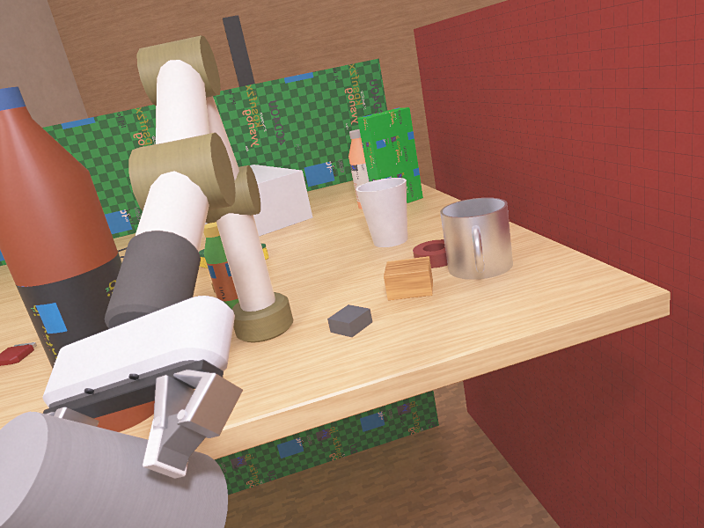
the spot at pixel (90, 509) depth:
228 mm.
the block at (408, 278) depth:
653 mm.
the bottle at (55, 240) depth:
449 mm.
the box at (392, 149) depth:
1034 mm.
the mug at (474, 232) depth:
631 mm.
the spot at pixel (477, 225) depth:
648 mm.
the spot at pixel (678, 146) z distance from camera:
646 mm.
